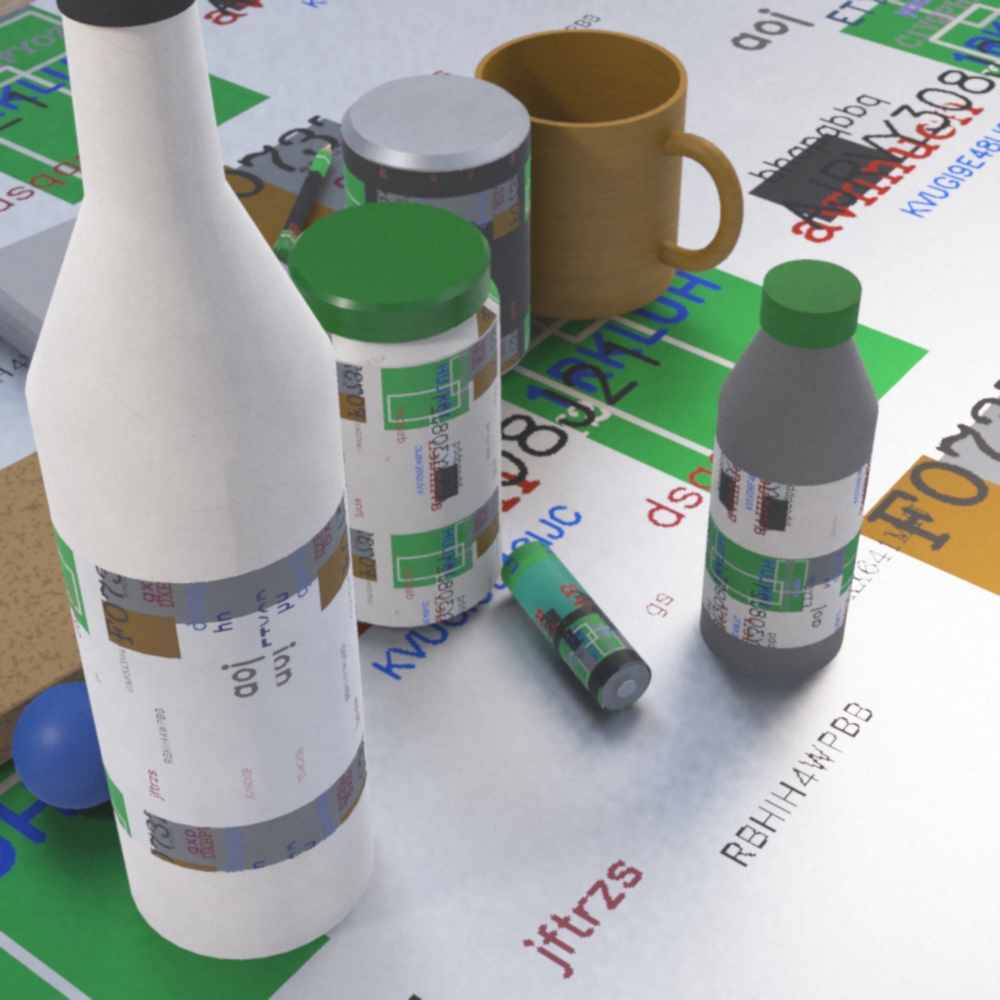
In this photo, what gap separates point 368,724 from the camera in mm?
617

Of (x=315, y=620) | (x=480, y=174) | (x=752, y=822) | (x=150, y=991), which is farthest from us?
(x=480, y=174)

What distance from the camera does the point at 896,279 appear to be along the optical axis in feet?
2.703

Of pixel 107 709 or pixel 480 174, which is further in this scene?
pixel 480 174

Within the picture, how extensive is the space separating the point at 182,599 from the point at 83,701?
136 mm

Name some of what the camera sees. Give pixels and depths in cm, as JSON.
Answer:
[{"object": "jar", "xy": [412, 402], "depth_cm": 58.3}, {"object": "ball", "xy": [61, 749], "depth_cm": 56.3}]

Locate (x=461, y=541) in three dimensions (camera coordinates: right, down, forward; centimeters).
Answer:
(-1.3, 1.4, 62.9)

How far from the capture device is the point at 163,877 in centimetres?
52.8

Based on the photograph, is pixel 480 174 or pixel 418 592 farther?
pixel 480 174

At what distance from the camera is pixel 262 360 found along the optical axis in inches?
16.87

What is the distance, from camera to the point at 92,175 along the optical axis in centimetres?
40.7

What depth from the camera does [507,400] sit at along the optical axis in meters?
0.756

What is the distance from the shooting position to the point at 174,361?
0.419m

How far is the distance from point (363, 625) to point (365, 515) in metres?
0.056

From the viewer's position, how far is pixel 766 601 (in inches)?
24.01

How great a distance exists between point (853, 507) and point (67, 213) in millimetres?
447

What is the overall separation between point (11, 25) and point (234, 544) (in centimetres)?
68.2

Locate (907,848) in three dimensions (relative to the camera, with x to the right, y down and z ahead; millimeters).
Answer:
(127, 109, 574)
